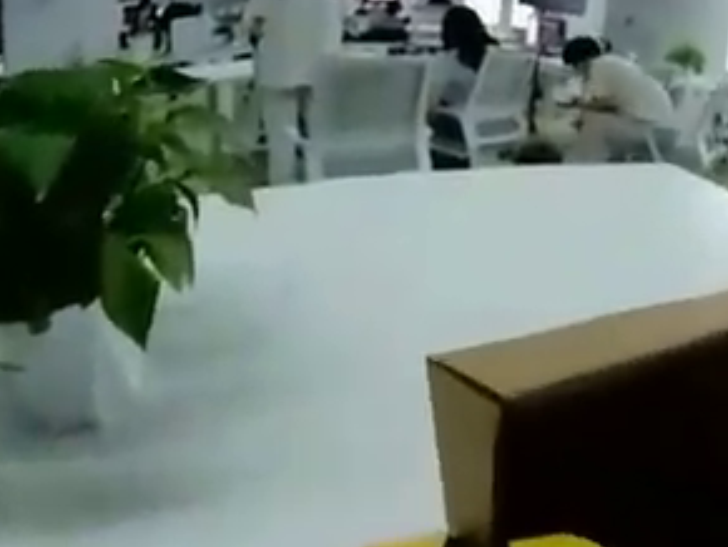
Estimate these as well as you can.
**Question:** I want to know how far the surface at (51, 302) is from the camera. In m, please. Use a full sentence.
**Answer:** From where the picture was taken, the surface at (51, 302) is about 0.332 m away.

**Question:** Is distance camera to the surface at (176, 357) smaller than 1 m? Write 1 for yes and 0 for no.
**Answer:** 1

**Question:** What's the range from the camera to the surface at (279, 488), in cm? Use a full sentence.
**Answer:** The estimated depth of the surface at (279, 488) from the camera is 36.9 cm.

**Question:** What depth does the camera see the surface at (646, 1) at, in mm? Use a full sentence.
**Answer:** The camera is separated from the surface at (646, 1) by 5319 mm.

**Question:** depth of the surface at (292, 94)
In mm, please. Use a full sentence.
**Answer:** Seen from the camera, the surface at (292, 94) lies at a depth of 2104 mm.

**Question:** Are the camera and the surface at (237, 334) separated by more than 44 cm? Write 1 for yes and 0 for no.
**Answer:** 1

